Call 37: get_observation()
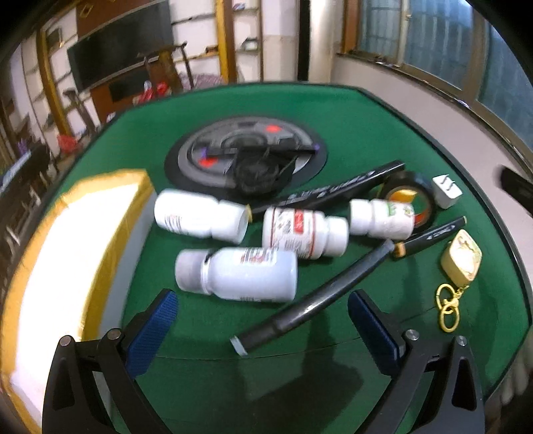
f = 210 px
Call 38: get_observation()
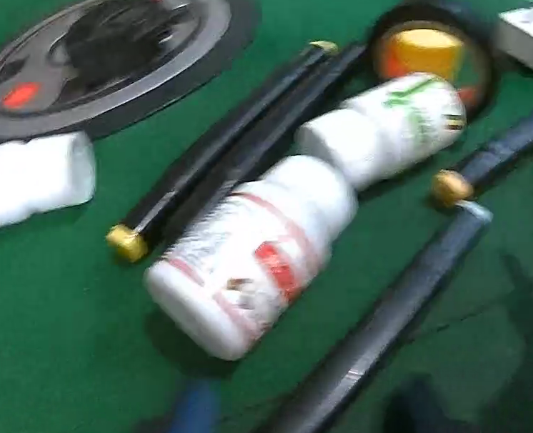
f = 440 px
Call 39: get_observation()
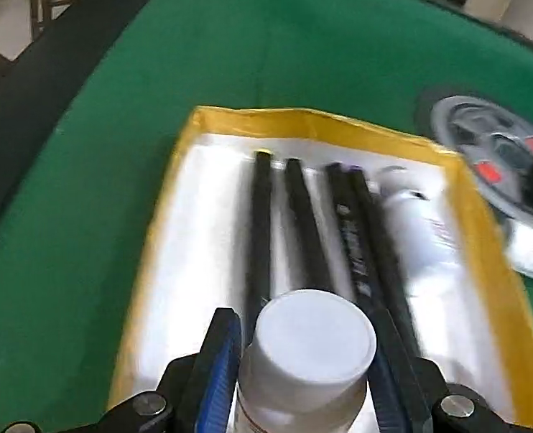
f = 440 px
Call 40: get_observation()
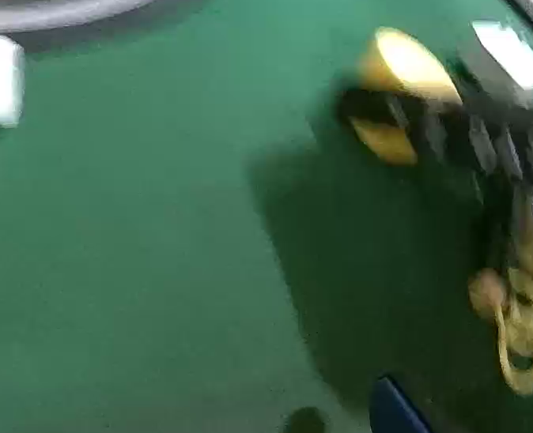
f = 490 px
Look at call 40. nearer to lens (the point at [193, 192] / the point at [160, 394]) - the point at [160, 394]
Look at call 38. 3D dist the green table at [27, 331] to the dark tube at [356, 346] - 0.119 m
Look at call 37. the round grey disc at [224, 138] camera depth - 0.310 m
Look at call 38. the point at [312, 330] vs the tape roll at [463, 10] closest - the point at [312, 330]
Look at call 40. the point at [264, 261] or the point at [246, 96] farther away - the point at [246, 96]
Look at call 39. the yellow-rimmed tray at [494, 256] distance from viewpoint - 0.230 m
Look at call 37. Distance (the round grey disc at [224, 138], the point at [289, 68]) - 2.158 m
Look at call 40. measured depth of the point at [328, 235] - 0.173 m
